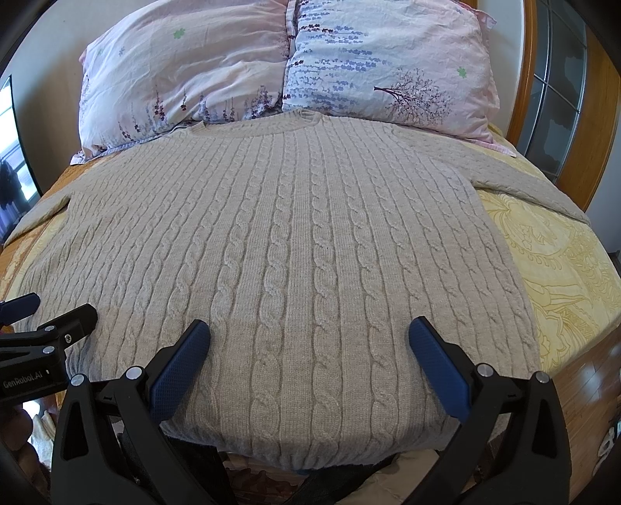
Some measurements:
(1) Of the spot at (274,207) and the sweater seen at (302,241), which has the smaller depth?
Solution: The sweater seen at (302,241).
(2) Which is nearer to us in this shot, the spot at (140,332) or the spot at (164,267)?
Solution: The spot at (140,332), I think.
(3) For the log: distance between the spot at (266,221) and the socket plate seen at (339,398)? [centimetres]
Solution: I can't find the socket plate in this picture.
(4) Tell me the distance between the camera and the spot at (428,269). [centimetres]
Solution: About 13.4 centimetres from the camera.
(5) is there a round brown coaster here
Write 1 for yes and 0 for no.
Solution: 0
